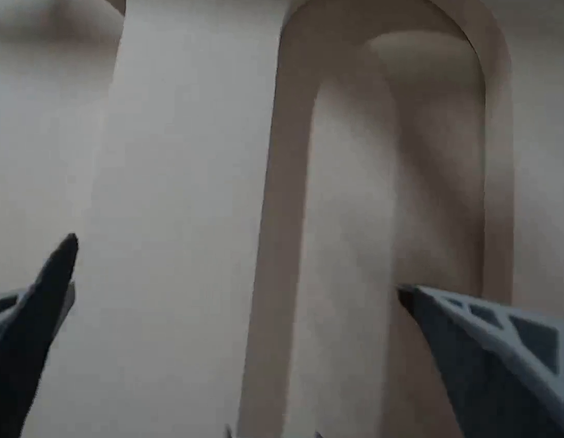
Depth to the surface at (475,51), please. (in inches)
71.8 inches.
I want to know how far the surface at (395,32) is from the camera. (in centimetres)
179.6 centimetres.
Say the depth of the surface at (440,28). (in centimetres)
182.4 centimetres.
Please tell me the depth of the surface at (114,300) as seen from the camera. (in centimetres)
138.1 centimetres.
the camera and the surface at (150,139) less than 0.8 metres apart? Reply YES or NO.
NO.
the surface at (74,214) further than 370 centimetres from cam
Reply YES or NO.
NO.
